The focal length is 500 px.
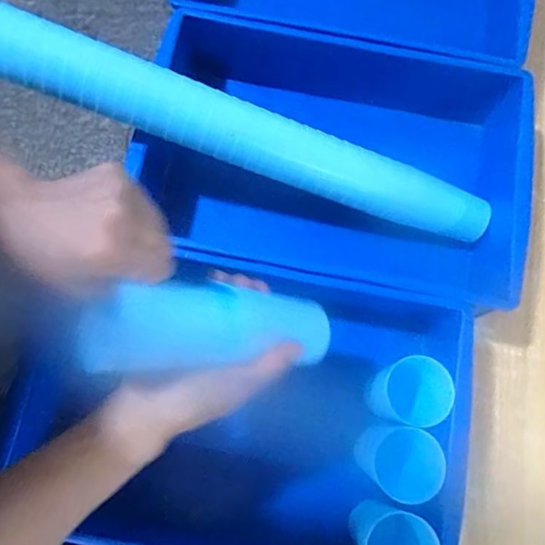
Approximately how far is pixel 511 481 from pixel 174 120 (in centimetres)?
52.3

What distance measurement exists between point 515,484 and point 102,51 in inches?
24.13

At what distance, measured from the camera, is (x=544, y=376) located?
0.579 meters

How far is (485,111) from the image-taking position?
603mm

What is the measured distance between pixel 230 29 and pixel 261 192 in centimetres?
18.4

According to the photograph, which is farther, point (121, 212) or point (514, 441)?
point (514, 441)

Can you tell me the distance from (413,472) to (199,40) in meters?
0.517

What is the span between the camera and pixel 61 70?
451 mm

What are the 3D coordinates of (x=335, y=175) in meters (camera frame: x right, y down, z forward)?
(0.065, -0.101, 0.524)

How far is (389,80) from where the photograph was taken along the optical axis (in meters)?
0.586

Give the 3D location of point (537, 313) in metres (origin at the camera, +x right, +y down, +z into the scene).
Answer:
(0.312, 0.049, 0.595)

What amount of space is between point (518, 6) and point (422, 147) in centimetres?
28.2

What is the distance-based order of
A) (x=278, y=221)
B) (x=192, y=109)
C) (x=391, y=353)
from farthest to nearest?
1. (x=278, y=221)
2. (x=391, y=353)
3. (x=192, y=109)

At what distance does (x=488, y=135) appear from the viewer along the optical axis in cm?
60.9

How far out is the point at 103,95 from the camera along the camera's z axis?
1.514ft

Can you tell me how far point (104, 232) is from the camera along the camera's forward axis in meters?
0.286

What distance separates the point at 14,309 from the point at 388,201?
0.379 metres

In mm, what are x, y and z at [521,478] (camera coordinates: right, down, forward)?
(275, 228, 551)

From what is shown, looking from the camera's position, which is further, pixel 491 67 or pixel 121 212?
pixel 491 67

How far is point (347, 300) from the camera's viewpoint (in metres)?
0.571

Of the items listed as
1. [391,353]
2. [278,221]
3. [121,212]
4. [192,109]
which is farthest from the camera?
[278,221]

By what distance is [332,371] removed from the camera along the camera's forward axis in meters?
0.561
